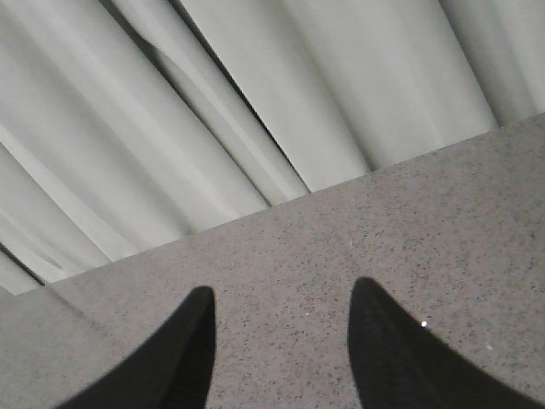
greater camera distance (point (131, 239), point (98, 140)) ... point (131, 239)
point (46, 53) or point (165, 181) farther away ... point (165, 181)
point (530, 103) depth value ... 518 millimetres
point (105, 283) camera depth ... 837 millimetres
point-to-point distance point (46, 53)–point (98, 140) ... 139 millimetres
